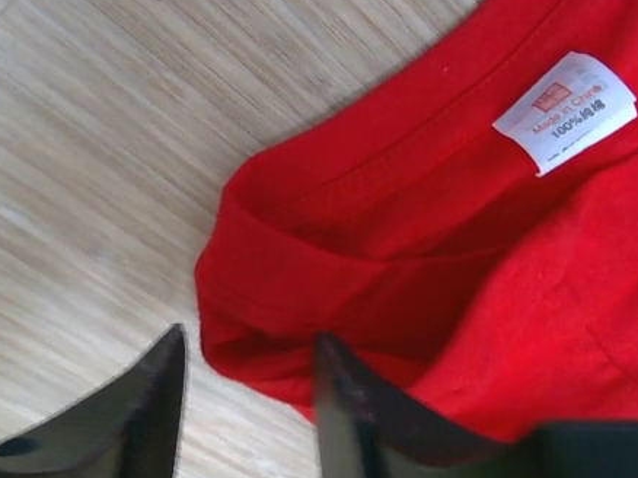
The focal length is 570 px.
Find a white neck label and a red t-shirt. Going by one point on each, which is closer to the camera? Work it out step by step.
White neck label: at (579, 104), depth ≈ 13.2 cm
Red t-shirt: at (520, 300), depth ≈ 16.1 cm
Depths: 13.2 < 16.1
Closer: white neck label
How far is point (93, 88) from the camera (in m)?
0.133
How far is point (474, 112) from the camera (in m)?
0.144
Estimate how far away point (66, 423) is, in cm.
8.7
